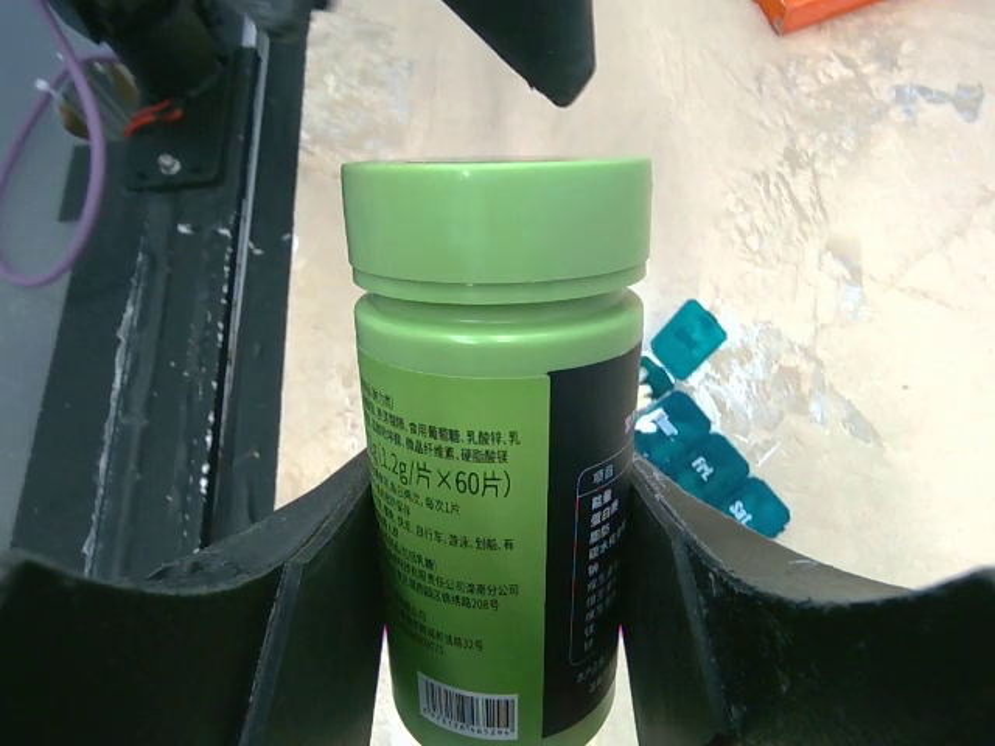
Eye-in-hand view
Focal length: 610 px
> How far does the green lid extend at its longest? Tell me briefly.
around 2 in
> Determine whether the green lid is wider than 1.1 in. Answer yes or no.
no
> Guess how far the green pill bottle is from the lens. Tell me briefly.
Roughly 3 in from the viewpoint.
